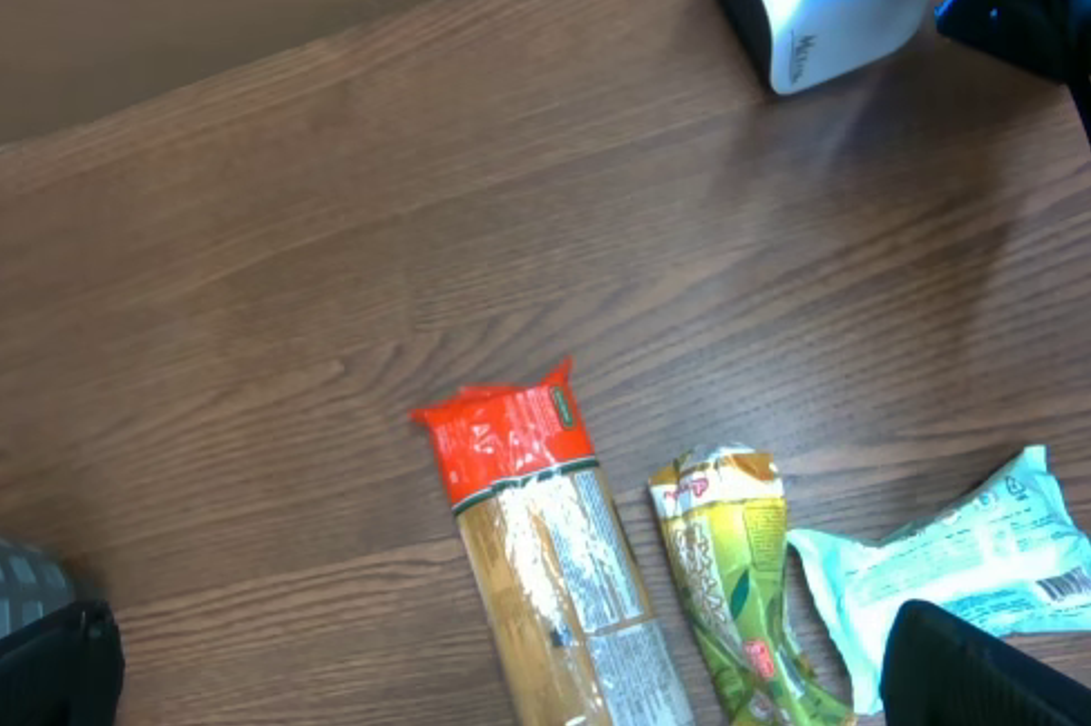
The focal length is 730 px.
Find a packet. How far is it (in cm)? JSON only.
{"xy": [1002, 561], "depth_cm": 32.3}
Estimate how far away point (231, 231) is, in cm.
50.7
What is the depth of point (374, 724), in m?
0.39
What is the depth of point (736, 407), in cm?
39.4
